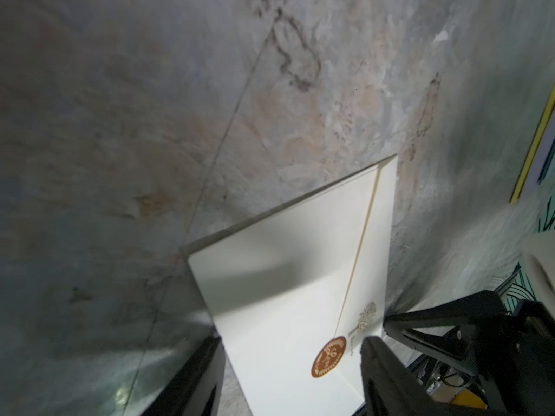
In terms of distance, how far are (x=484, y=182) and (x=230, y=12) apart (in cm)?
24.8

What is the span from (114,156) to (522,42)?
0.804ft

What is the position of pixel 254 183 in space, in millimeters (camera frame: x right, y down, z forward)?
(-8, -8, 83)

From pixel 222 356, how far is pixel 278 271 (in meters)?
0.038

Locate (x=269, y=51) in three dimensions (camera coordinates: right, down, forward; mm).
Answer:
(-2, -43, 71)

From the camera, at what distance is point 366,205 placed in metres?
0.121

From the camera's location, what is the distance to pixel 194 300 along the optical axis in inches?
3.42

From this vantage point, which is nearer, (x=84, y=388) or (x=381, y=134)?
(x=84, y=388)

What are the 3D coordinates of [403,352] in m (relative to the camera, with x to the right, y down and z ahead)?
(0.138, 0.147, 0.246)

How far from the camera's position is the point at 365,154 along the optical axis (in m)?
0.108

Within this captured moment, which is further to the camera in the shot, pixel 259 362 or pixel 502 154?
pixel 502 154

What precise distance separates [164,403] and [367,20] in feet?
0.426

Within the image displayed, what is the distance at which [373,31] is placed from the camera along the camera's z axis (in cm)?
8.8

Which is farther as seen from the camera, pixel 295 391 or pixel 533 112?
pixel 533 112

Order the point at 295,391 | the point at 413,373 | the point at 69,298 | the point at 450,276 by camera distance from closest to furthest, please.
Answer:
the point at 69,298 → the point at 295,391 → the point at 450,276 → the point at 413,373

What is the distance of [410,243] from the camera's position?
0.164 meters

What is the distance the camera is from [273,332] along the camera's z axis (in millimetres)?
116

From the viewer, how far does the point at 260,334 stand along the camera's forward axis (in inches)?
4.40

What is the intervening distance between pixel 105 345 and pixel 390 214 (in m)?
0.141

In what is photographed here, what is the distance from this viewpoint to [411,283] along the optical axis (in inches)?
7.52

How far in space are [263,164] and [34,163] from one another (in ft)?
0.183

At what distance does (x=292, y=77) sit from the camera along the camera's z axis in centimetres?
7.7

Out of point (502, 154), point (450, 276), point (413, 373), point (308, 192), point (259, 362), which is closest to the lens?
point (308, 192)
